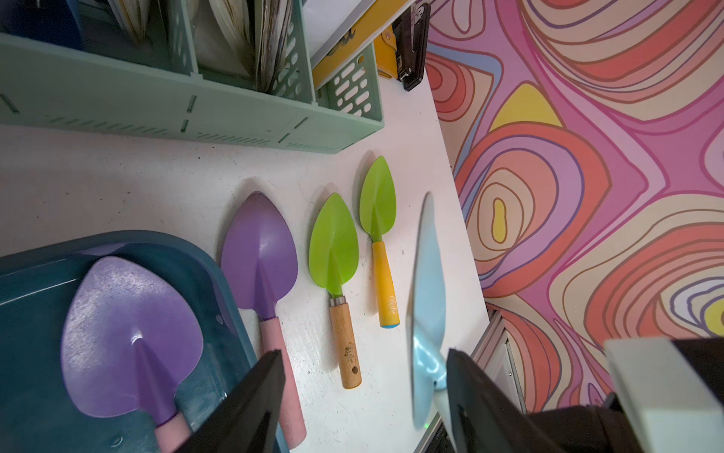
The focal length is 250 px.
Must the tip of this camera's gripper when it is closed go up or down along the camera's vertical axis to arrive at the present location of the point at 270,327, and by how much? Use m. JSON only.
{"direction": "down", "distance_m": 0.041}

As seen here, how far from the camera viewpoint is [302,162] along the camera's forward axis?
290 millimetres

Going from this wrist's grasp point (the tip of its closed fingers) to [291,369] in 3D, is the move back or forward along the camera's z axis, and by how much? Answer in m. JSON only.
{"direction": "forward", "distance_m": 0.141}

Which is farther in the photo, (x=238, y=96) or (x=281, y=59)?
(x=281, y=59)

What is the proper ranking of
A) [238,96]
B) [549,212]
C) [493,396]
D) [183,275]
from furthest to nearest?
[549,212] > [183,275] > [238,96] > [493,396]

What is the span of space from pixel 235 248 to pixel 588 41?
1.793 feet

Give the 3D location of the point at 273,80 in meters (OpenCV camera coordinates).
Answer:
(-0.081, -0.122, 0.231)

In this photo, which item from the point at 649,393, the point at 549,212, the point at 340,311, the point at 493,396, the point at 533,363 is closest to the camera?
the point at 493,396

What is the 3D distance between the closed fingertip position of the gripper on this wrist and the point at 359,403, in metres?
0.267

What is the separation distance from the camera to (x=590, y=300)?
47.1cm

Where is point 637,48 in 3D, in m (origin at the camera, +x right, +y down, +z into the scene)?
(0.375, -0.222, 0.343)

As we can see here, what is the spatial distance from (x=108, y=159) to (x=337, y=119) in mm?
173

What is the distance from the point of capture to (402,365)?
36.7cm

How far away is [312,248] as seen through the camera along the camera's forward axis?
0.916 feet

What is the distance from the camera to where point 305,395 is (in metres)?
0.266

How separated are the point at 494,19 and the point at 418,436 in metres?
0.655

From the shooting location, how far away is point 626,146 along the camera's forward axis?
0.378 meters

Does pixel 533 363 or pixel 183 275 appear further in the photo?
pixel 533 363

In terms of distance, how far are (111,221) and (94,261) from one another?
30mm

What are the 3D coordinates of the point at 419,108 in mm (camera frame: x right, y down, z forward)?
(103, -195, 460)

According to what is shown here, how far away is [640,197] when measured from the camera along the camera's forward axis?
0.383 metres

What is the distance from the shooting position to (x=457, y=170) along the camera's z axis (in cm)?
57.7

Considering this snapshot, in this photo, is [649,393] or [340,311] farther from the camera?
[340,311]

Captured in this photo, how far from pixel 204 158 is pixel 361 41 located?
17.2 centimetres

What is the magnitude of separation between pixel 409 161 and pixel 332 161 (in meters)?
0.160

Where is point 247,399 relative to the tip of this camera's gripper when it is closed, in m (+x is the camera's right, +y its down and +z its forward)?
(-0.032, -0.005, -0.026)

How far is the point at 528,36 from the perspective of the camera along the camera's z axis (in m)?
0.421
